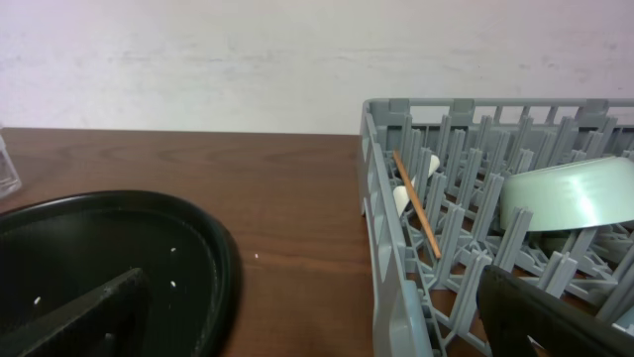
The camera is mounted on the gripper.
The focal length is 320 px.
Operator: What lateral correction lines the TCP up with the round black tray at (77, 238) (cm)? Round it.
Robot: 27 to the left
Operator: Moving forward 50 cm along where it's aimed, does the hand stay short of the round black tray at (77, 238)?
Robot: no
Operator: Give the distance from the end effector fingertips to the chopstick at (412, 194). Use cm. Round it.
Robot: 29
